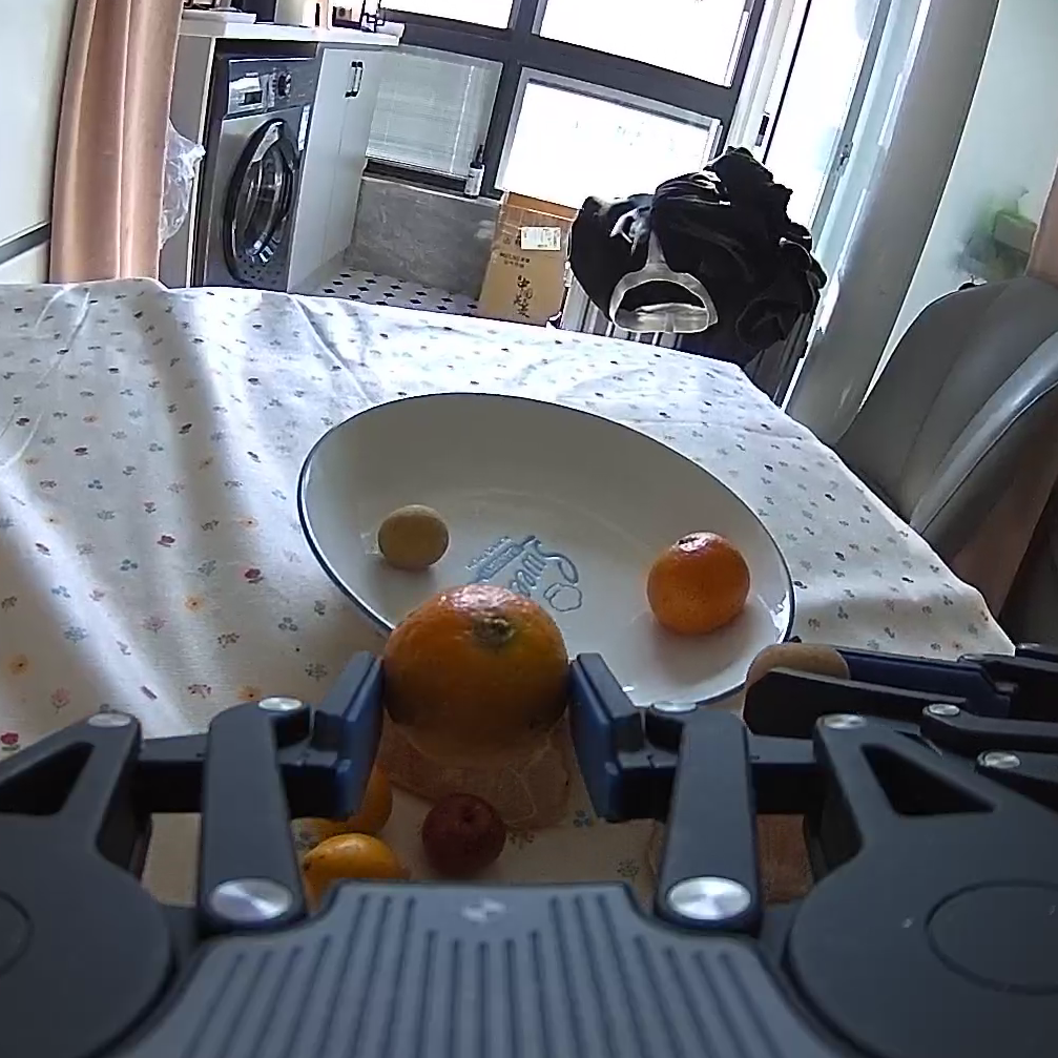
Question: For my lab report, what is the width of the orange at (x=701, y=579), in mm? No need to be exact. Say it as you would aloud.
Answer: Forty-four millimetres

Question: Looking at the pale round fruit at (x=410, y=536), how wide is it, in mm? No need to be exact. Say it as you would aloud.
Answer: Twenty-nine millimetres

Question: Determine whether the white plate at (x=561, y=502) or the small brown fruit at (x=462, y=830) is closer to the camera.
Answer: The small brown fruit

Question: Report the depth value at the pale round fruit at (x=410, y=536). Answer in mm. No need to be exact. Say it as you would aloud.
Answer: Three hundred fourteen millimetres

